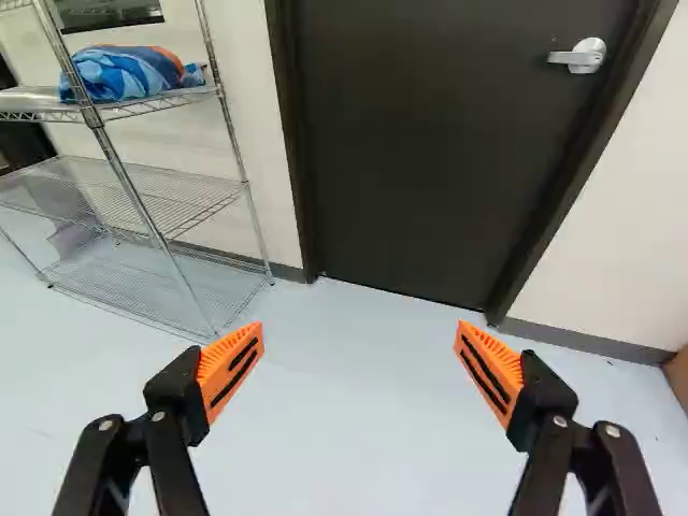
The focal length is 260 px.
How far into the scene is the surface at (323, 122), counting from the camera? 0.944 meters
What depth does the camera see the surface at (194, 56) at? 0.843 meters
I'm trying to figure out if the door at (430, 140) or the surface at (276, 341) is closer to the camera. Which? the door at (430, 140)
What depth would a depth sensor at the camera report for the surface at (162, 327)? 1.134 meters
